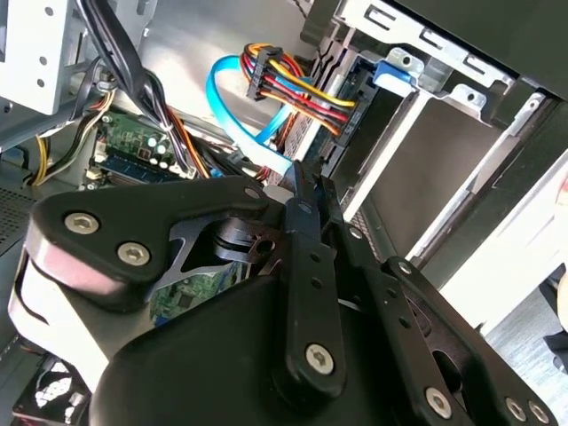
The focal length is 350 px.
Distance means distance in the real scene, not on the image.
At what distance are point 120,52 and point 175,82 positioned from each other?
5.04 inches

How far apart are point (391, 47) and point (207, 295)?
13.25 inches

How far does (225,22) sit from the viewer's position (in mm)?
284

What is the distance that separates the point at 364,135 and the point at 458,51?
54 millimetres

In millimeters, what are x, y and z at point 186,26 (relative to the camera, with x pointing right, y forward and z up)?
(-79, 285, 151)

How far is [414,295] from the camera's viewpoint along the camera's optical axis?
0.107 metres

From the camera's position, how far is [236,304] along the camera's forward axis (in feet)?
0.252

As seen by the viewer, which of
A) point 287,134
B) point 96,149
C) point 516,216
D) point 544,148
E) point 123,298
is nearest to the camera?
point 123,298

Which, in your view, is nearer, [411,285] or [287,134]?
[411,285]

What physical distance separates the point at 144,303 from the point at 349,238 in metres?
0.071

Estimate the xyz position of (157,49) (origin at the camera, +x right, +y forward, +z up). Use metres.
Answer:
(-0.105, 0.293, 0.136)

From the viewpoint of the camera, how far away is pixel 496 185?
16.4cm

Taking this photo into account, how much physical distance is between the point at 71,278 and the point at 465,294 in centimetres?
45.9

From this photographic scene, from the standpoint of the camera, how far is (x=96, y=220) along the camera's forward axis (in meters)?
0.074

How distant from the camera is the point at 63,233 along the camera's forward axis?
0.067 metres

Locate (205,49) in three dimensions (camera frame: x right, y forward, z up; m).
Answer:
(-0.065, 0.293, 0.136)

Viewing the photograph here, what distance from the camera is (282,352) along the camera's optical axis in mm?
64

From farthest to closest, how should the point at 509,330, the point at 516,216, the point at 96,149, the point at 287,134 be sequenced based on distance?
the point at 509,330 > the point at 516,216 > the point at 96,149 > the point at 287,134

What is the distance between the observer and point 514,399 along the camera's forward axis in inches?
3.17

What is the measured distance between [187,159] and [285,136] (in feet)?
0.265

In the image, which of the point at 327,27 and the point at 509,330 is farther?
the point at 509,330

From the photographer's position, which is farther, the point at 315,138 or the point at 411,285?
the point at 315,138

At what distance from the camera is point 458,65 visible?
0.143 meters
